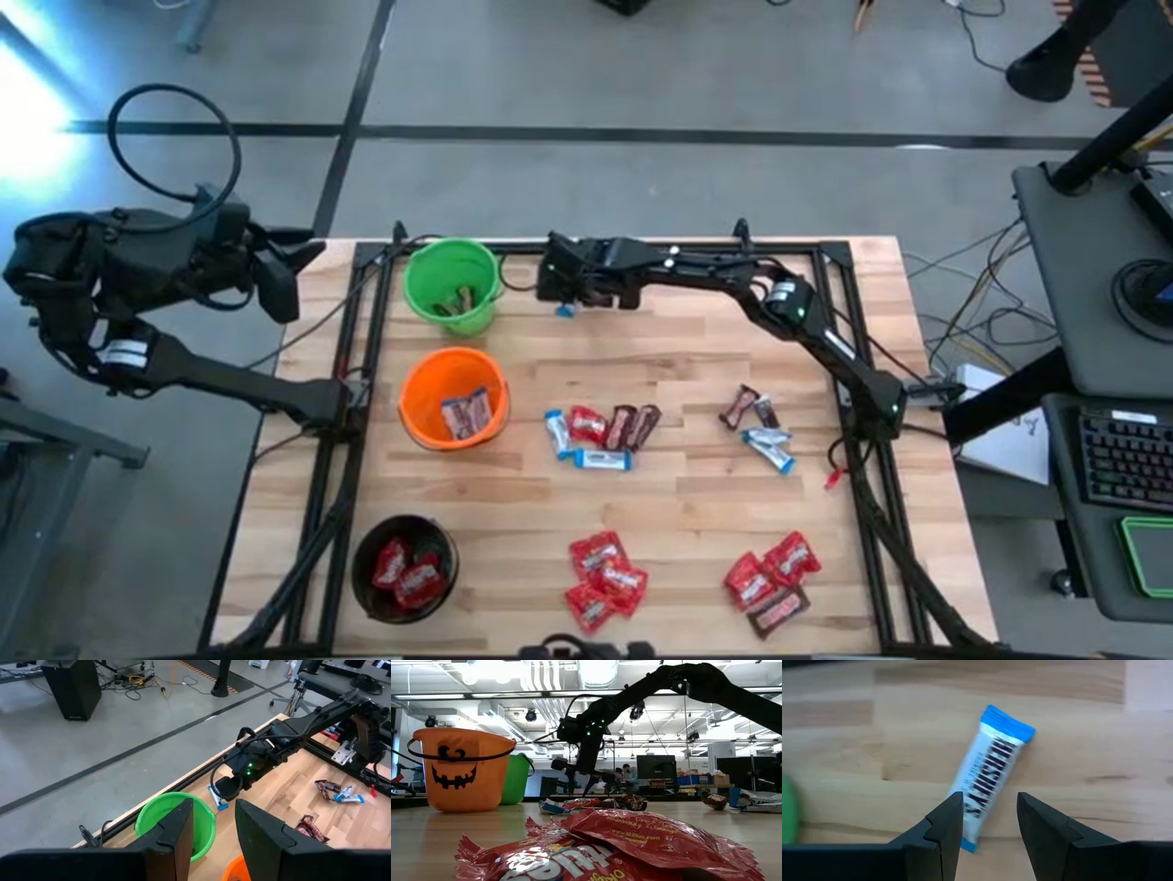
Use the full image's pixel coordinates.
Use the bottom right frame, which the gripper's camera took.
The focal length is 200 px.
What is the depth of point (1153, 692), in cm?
10.9
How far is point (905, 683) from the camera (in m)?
0.150
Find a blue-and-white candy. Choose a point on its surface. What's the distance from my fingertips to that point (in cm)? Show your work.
Where the fingertips would meet: at (995, 803), depth ≈ 10.9 cm
Blue-and-white candy: at (990, 770), depth ≈ 12.3 cm
Forward = object depth - fingertip depth = 12.3 - 10.9 = 1.4 cm
Right of the fingertips ≈ -0.2 cm
Down from the fingertips ≈ -1.8 cm
Total distance = sqrt(forward^2 + right^2 + down^2) = sqrt(1.4^2 + (-0.2)^2 + (-1.8)^2) = 2.3 cm
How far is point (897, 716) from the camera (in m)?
0.151
